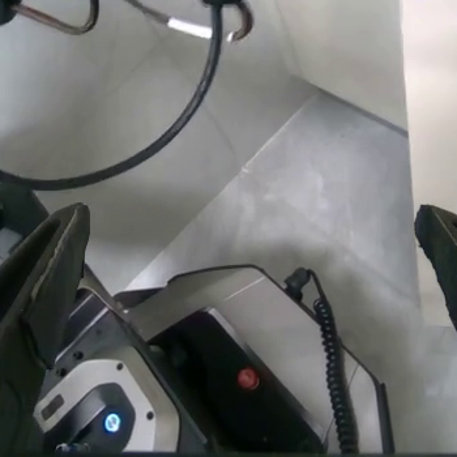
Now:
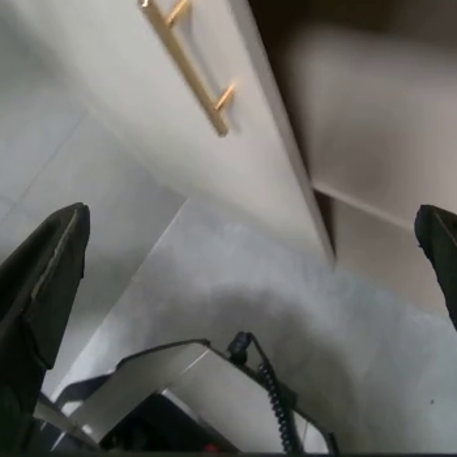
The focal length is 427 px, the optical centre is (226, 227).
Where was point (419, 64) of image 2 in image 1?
out of view
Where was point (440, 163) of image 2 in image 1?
out of view
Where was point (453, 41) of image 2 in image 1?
out of view
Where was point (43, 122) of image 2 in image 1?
out of view
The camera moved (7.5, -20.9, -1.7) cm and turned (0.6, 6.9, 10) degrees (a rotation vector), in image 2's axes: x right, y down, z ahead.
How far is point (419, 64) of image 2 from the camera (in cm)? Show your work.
Match in image 1: out of view, so can't triangulate
Depth ≈ 51.6 cm
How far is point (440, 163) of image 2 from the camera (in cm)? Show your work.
Match in image 1: out of view, so can't triangulate
Depth ≈ 46.9 cm
